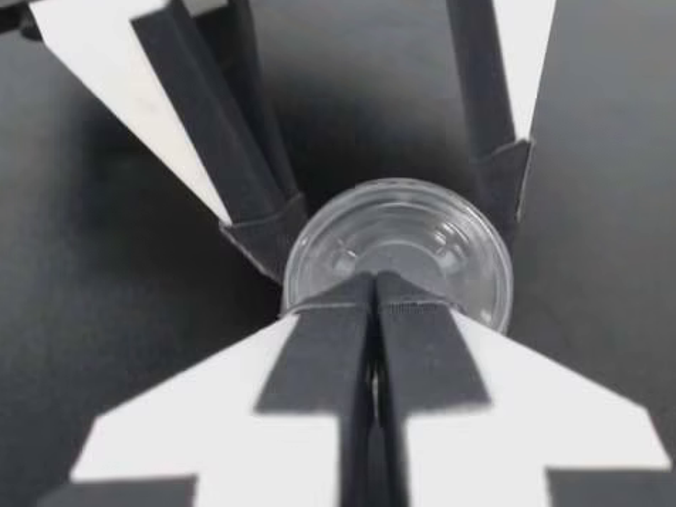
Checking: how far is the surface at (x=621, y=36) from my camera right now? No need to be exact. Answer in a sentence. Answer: The surface at (x=621, y=36) sits about 23 cm away.
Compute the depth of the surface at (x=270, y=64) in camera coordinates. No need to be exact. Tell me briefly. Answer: Looks like 22 cm.
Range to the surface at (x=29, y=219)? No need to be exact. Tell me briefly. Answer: Depth: 20 cm.
